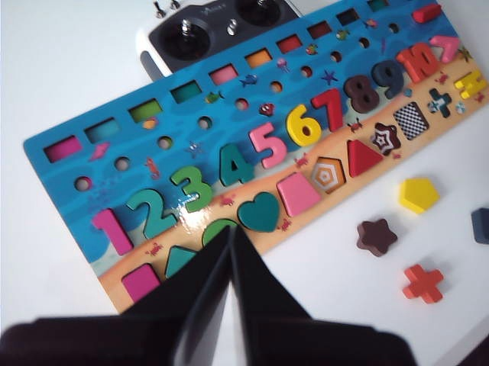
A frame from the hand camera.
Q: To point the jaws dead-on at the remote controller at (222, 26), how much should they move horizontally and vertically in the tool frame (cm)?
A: Left by 3.4 centimetres, up by 6.5 centimetres.
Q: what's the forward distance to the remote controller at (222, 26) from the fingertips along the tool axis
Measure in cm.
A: 26.9 centimetres.
